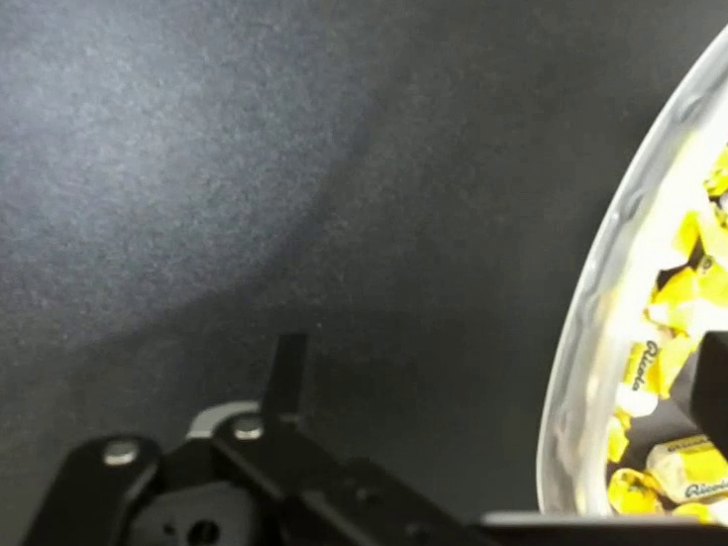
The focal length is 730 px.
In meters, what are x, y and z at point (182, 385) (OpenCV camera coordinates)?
(-0.049, 0.030, 0.195)

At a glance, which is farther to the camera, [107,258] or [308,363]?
[107,258]

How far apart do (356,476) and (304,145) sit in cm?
12.2

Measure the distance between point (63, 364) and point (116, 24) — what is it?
9.0cm

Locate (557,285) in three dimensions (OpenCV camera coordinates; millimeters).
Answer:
(57, 4, 212)

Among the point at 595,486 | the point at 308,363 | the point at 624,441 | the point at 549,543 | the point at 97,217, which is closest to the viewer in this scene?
the point at 549,543

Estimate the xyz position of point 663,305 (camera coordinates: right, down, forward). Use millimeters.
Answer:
(87, 10, 209)

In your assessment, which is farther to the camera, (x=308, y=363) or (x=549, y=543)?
(x=308, y=363)

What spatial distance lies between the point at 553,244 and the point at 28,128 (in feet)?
0.479

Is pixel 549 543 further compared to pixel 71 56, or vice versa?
pixel 71 56

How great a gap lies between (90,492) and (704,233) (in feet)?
0.592

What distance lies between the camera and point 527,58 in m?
0.211

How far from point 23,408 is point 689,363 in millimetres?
188

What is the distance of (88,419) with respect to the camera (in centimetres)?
19.1

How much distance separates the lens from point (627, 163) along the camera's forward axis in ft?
0.707

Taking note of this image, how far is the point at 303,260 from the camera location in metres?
0.200

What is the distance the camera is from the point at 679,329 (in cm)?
20.8

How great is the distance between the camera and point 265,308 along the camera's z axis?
0.652 feet

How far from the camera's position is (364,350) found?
203 mm

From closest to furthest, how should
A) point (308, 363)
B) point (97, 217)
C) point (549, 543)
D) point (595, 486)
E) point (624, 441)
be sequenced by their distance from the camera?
point (549, 543)
point (308, 363)
point (595, 486)
point (97, 217)
point (624, 441)

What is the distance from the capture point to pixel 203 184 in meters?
0.196

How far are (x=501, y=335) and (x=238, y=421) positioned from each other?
111 mm

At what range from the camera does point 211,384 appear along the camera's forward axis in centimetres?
19.6
